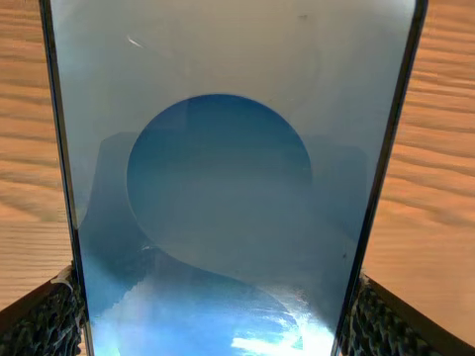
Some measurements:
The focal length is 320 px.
Is the gripper pointing at the phone tightly enough, meaning within 4.2 cm? Answer: No
